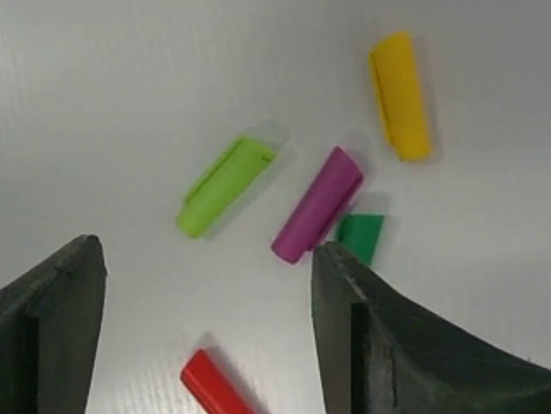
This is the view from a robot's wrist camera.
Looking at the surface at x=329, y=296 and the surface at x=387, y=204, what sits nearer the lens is the surface at x=329, y=296.
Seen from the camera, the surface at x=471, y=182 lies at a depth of 22.8 cm.
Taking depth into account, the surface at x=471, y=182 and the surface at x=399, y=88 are 4.0 cm apart.
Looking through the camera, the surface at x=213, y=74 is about 23.2 cm away.
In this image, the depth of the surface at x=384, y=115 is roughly 22.5 cm.
